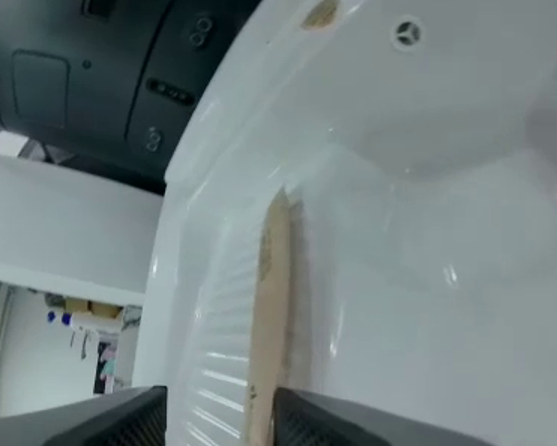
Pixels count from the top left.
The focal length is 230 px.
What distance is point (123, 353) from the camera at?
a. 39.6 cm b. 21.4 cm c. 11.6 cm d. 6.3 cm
a
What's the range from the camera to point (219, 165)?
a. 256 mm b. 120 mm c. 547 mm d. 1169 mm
a
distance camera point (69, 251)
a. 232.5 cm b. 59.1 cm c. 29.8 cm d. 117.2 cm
c
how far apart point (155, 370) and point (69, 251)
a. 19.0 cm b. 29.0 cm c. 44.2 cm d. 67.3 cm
b
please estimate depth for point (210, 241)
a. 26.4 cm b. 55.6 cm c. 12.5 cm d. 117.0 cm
a
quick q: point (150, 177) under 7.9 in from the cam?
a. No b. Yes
a
